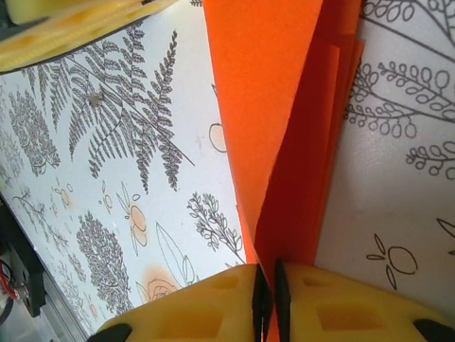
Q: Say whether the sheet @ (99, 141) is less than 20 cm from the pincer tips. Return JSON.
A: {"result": true}
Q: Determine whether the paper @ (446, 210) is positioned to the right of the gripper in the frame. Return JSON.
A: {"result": true}
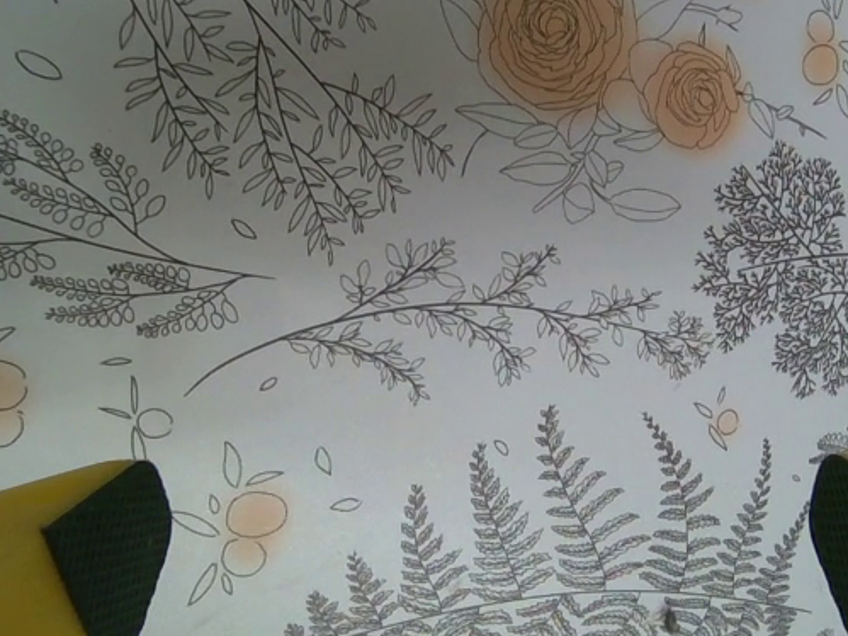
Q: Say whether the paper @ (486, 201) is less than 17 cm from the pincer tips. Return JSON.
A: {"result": true}
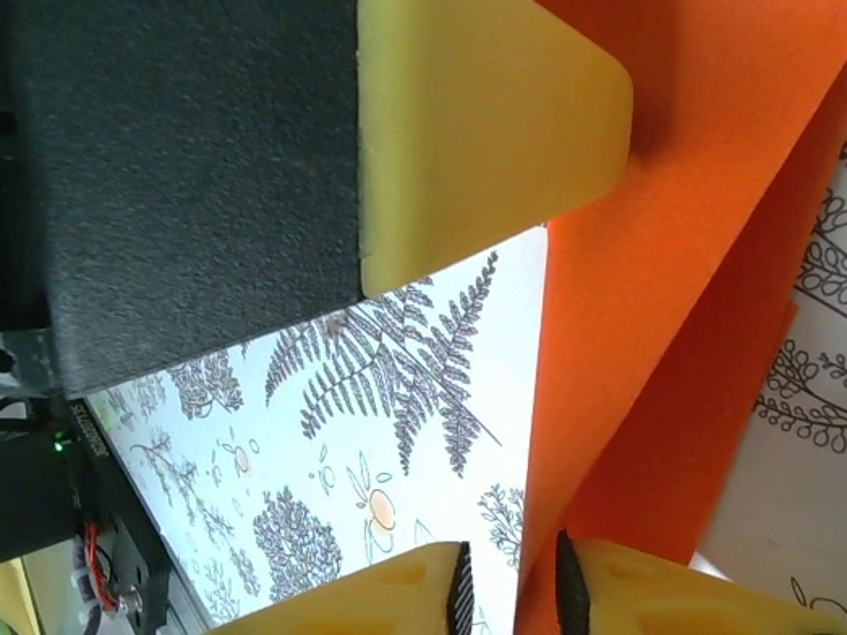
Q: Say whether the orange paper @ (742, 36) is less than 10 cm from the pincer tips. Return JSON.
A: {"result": true}
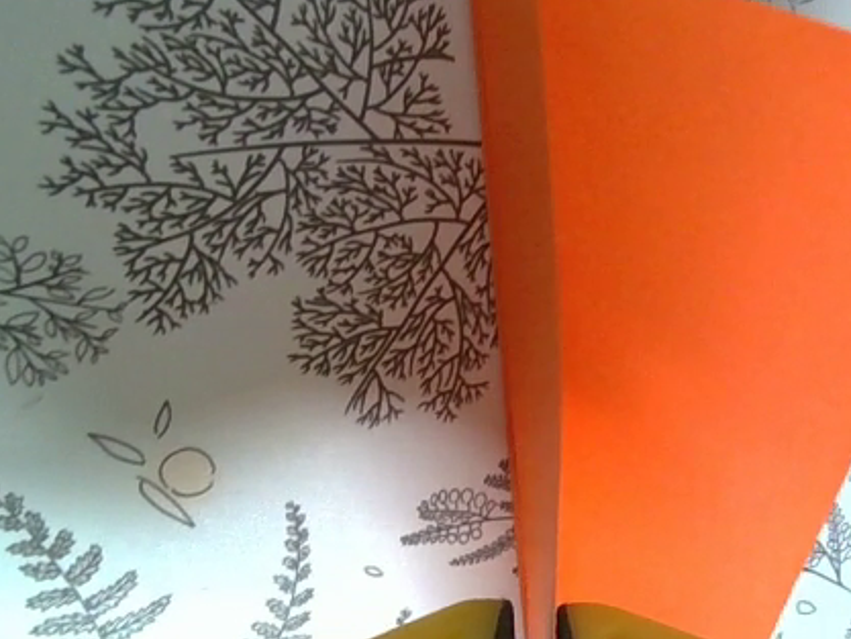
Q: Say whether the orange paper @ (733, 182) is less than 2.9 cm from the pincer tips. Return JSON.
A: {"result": false}
